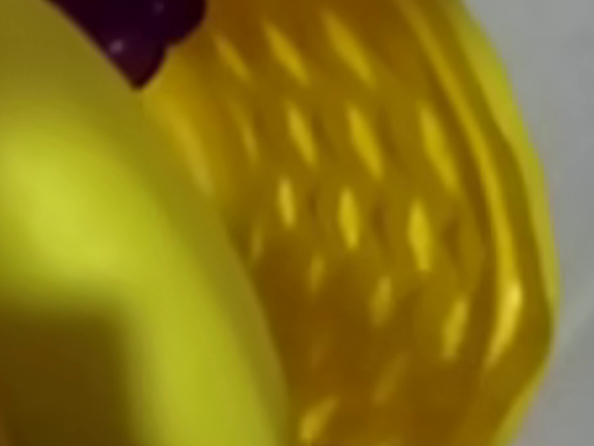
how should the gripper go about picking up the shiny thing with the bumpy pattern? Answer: close on it slowly and gently, since its glossy, curved surface could slip.
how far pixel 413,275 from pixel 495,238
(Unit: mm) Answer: 27 mm
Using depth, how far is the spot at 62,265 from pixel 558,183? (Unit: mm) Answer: 240 mm
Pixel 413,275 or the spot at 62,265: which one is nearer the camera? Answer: the spot at 62,265
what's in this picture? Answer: it's a blurry close-up of a smooth yellow-green object in front of a shiny amber-yellow one with a dimpled pattern, with a bit of something glossy and dark purple at the top and a grey background.
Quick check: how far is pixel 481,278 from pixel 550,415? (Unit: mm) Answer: 141 mm
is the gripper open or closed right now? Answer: can't tell, because no gripper fingers are clearly in view.
